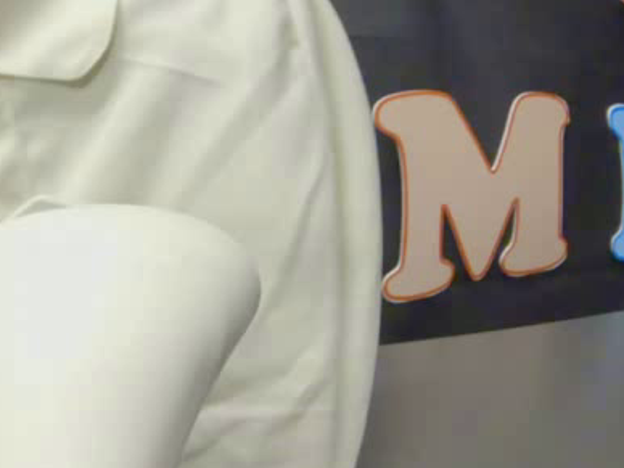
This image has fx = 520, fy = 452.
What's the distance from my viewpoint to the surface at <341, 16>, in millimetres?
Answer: 555 mm.
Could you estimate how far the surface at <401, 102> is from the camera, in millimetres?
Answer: 595 mm.
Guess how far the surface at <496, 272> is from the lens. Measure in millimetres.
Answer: 688 mm.
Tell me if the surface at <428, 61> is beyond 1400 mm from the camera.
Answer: No.
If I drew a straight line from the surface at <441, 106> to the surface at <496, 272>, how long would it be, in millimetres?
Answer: 252 mm.
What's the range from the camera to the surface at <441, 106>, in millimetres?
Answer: 610 mm.
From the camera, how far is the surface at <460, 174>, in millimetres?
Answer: 643 mm.
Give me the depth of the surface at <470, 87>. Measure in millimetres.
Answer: 614 mm.
